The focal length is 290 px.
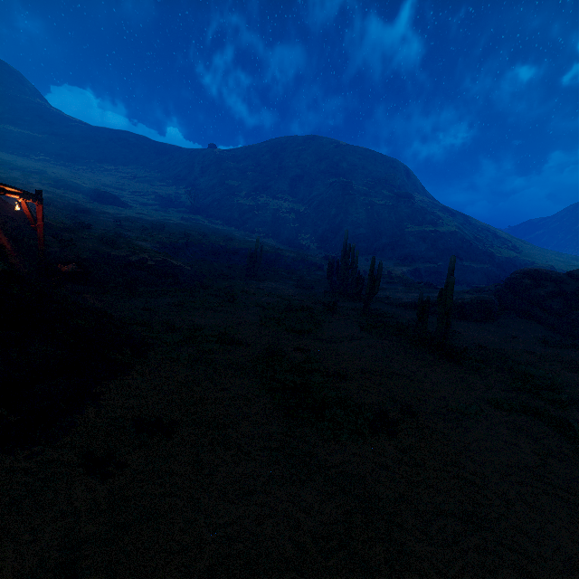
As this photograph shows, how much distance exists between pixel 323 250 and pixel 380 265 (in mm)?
37833

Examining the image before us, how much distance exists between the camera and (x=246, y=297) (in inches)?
780

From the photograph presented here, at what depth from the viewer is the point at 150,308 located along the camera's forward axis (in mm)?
14047

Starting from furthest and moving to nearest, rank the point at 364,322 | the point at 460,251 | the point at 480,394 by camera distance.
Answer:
the point at 460,251 > the point at 364,322 > the point at 480,394

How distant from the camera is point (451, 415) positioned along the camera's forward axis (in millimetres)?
6887

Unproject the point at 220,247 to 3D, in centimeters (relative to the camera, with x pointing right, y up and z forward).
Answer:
(-862, 524, 3606)

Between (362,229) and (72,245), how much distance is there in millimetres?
49737

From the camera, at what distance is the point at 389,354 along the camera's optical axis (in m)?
10.9

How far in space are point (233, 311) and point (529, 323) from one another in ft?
58.9

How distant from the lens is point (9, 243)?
1393cm

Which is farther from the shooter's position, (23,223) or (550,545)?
(23,223)

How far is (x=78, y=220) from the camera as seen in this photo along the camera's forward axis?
3091 centimetres

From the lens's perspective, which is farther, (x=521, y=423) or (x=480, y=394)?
(x=480, y=394)

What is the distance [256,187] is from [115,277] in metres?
67.7

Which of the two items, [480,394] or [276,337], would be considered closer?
[480,394]

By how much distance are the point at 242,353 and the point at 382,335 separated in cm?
685

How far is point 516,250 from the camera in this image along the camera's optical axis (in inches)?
2427

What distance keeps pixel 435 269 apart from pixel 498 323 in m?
31.5

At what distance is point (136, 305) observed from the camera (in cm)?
1472

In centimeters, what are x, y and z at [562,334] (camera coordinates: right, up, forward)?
(1555, -255, 1650)

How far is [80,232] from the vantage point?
21.5m

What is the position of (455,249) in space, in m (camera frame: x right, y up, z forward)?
(29.25, 7.09, 51.00)

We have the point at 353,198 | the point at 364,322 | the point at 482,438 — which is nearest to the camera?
the point at 482,438
